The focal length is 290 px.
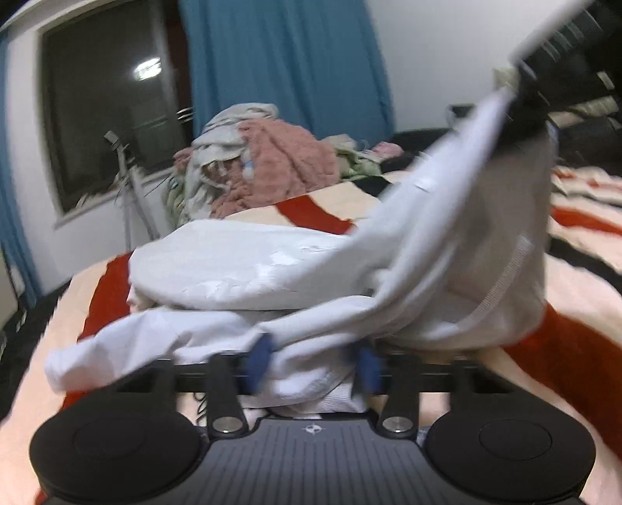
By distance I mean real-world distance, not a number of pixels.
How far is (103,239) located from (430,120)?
2187mm

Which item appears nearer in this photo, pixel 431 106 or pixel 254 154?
pixel 254 154

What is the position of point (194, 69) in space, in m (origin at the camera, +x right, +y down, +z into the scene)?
(-0.668, -1.115, 1.231)

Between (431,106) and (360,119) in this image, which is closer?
(431,106)

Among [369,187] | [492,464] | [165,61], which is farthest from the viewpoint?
[165,61]

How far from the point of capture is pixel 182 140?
1.517 metres

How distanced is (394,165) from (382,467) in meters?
1.326

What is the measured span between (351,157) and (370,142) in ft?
2.272

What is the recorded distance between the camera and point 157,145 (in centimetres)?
145.4

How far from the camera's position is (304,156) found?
3.794ft

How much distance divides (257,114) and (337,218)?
3.136 feet

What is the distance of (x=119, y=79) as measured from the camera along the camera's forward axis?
1185 millimetres

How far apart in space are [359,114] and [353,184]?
1.456m

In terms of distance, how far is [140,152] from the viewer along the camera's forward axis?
141.8cm

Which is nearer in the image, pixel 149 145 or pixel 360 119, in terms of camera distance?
pixel 149 145

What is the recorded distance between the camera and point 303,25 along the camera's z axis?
55.57 inches

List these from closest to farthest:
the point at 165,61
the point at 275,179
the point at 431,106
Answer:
the point at 275,179, the point at 165,61, the point at 431,106

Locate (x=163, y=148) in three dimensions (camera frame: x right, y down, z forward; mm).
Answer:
(-915, -729, 1477)

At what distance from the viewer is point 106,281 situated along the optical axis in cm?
41.4

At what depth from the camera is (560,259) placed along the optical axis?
0.846 ft

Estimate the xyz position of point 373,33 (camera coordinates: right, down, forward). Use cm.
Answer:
(44.6, -176.9, 159.9)

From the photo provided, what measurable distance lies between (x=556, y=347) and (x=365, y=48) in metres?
2.239

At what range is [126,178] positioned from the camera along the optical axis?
110.5cm
